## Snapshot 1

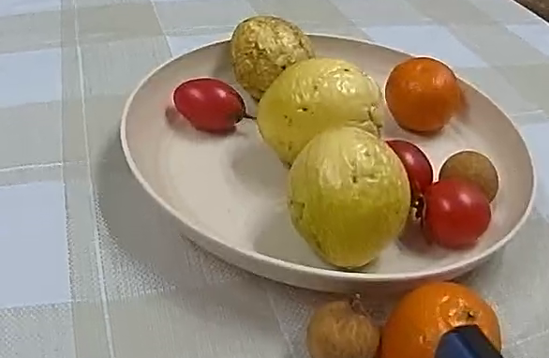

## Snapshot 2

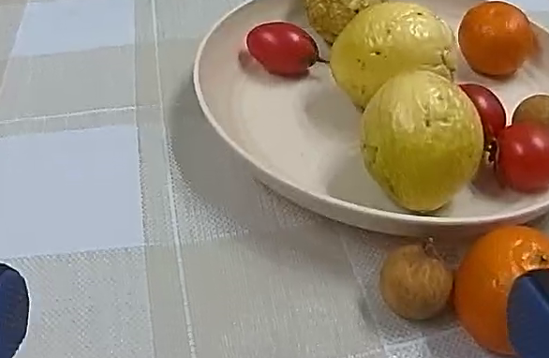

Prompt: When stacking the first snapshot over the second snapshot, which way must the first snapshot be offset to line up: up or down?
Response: up

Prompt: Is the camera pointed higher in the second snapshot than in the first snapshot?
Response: no

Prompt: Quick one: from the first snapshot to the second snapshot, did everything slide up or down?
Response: up

